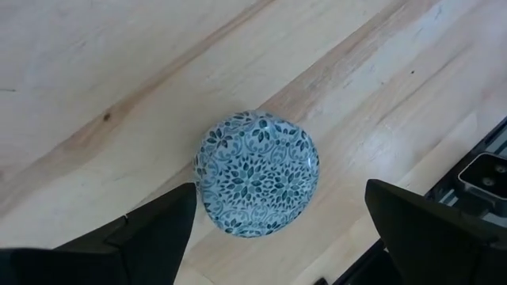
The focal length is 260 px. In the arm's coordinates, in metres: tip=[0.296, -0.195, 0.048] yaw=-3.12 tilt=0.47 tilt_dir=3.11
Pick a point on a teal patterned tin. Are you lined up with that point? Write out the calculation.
Teal patterned tin: at (257, 172)
Where the gripper would land: (265, 177)
Error right in the image ≈ -0.003 m
Error up in the image ≈ 0.003 m
Image right, in the arm's axes = (cos(yaw), sin(yaw)) = (cos(-3.12), sin(-3.12)) = (-1.000, -0.022)
Image up, in the arm's axes = (-sin(yaw), cos(yaw)) = (0.022, -1.000)
Move = error right * image right + error up * image up = -0.003 * (-1.000, -0.022) + 0.003 * (0.022, -1.000) = (0.003, -0.003) m
Goal = tip + move = (0.296, -0.195) + (0.003, -0.003) = (0.299, -0.198) m
Distance to move = sqrt(0.003^2 + (-0.003)^2) = 0.004 m
Lined up (within 0.02 m)? 0.004 < 0.02, so yes
